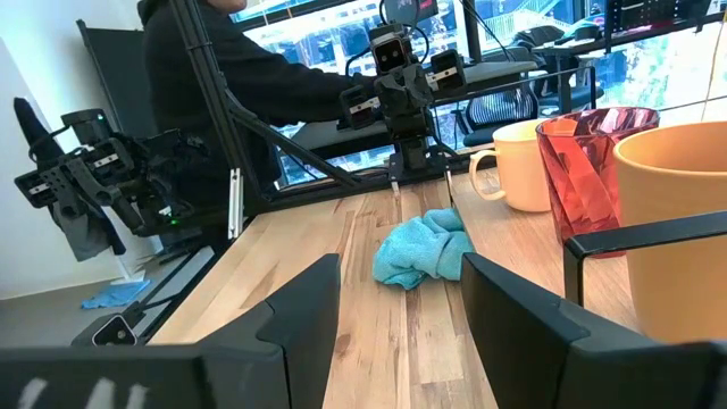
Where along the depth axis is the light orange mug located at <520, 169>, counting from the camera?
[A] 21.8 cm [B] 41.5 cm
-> [B]
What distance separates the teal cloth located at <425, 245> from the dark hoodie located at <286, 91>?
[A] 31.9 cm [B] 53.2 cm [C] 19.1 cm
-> [B]
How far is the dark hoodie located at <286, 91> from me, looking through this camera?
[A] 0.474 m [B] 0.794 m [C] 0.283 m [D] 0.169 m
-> [B]
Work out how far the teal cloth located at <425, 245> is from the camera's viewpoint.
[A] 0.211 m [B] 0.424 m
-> [B]
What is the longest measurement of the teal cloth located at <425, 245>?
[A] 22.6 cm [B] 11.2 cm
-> [B]
